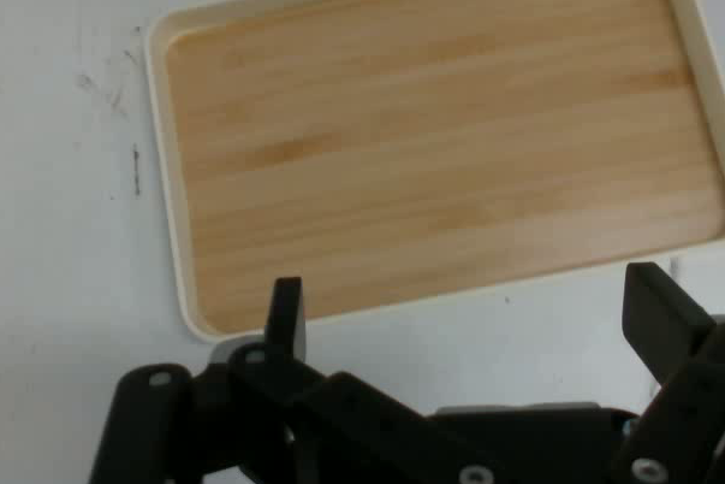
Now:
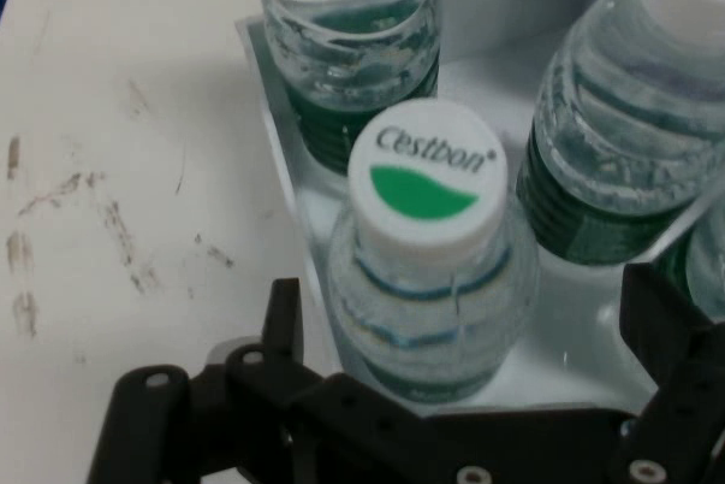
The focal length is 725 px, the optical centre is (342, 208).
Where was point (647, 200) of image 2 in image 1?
out of view
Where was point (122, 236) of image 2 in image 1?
out of view
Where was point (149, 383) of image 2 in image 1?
on the gripper
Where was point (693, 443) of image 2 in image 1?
on the gripper
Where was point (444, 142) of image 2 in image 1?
out of view
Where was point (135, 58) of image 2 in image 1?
out of view
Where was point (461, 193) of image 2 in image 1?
out of view
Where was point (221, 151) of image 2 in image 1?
out of view
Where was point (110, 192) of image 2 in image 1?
out of view
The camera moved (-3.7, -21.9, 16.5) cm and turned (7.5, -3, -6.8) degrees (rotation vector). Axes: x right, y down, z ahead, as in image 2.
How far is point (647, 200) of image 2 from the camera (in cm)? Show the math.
Same point in image 1: out of view, so can't triangulate
Depth by eye ≈ 21.9 cm
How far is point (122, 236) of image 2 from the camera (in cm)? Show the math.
Same point in image 1: out of view, so can't triangulate
Depth by eye ≈ 34.5 cm
